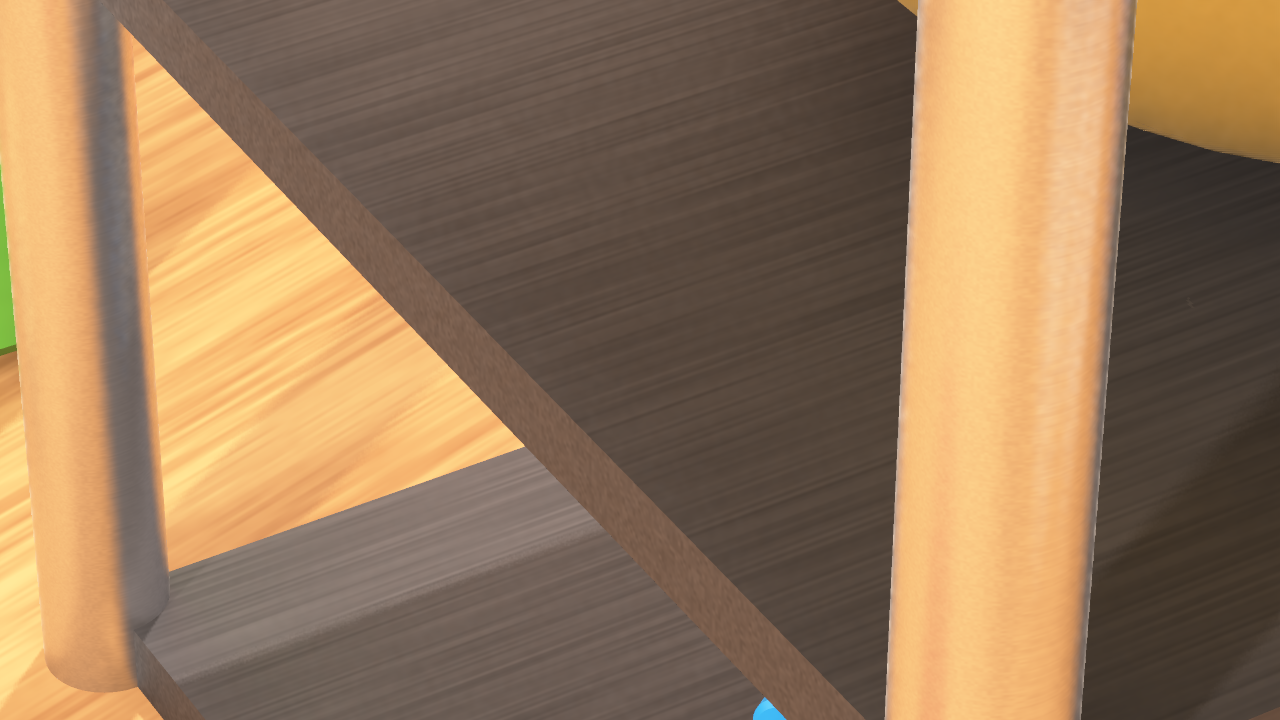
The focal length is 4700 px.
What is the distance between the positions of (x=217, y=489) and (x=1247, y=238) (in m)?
0.245

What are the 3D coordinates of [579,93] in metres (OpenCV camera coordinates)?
(-0.008, -0.036, 0.632)

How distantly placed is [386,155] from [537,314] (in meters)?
0.041

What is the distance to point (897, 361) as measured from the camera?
583mm

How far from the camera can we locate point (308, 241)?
2.808 ft

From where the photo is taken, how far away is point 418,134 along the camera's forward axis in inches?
24.56

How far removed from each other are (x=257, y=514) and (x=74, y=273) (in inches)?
3.80

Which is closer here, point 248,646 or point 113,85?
point 113,85

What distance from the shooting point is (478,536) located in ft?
2.515

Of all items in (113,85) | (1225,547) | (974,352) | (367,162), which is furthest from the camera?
(113,85)

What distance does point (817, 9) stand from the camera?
0.650 m

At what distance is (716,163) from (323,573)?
0.164m

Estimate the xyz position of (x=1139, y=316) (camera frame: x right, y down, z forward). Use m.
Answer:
(0.063, -0.005, 0.591)

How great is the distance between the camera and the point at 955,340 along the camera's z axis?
1.519 ft

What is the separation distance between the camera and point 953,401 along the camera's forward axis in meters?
0.467

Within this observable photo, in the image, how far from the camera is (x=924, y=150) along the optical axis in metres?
0.455

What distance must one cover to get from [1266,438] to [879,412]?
1.85 inches

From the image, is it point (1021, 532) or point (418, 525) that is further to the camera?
point (418, 525)

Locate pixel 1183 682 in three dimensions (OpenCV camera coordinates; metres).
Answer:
(0.062, 0.037, 0.533)

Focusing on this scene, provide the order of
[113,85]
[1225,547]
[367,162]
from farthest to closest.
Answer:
1. [113,85]
2. [367,162]
3. [1225,547]

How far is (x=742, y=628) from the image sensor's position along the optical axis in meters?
0.549

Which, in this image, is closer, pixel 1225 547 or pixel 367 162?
pixel 1225 547
